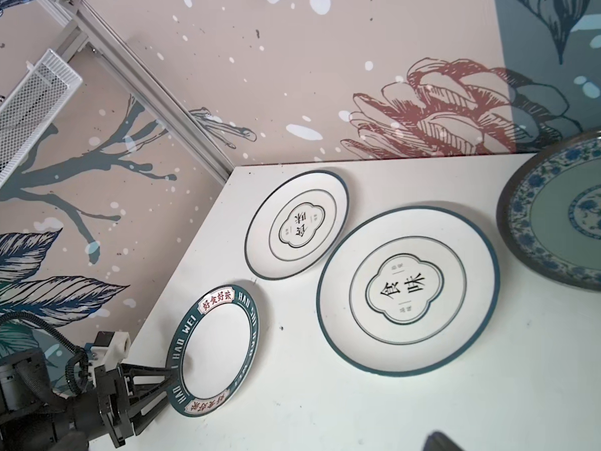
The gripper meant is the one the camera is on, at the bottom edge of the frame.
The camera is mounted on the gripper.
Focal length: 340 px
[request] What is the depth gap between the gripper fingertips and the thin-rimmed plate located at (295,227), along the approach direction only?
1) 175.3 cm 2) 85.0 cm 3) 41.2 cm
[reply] 3
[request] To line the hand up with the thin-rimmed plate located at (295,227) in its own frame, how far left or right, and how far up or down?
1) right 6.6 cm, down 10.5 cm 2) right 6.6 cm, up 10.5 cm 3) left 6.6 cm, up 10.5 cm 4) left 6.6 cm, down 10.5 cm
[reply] 1
